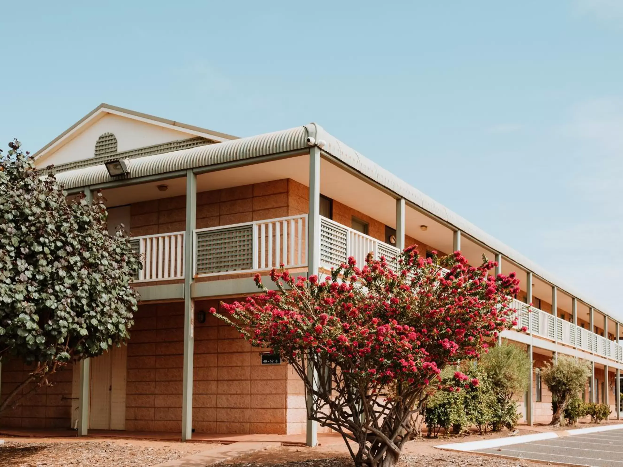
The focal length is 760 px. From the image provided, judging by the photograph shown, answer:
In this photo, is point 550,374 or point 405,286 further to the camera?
point 550,374

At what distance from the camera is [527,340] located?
925 inches

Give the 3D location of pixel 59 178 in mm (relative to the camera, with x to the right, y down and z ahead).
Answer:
(-5498, -1206, 16447)

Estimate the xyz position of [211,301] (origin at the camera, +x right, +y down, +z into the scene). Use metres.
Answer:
(-2.15, 1.46, 16.20)

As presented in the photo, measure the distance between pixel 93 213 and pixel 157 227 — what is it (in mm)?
5005

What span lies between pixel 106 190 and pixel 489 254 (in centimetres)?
1208

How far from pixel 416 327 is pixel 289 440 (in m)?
4.63

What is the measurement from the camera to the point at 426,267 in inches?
400

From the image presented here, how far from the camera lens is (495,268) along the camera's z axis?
2335 cm

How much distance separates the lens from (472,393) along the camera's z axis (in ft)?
54.1

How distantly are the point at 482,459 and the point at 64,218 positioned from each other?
7.51 m

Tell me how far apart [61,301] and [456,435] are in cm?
895

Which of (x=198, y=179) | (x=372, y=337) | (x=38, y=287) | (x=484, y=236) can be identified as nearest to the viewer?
(x=372, y=337)

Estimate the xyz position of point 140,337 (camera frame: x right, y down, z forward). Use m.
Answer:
(-3.90, 2.37, 17.26)

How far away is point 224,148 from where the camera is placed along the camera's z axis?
1404 cm

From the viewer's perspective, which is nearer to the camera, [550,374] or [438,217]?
[438,217]

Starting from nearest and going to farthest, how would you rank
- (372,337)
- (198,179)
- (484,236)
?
1. (372,337)
2. (198,179)
3. (484,236)

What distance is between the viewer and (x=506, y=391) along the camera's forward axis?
18.0 m

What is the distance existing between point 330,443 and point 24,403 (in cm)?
906

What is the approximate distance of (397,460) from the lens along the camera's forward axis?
409 inches

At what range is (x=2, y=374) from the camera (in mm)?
19179

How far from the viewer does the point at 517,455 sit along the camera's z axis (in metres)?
12.9

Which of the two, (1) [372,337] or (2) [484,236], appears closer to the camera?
(1) [372,337]
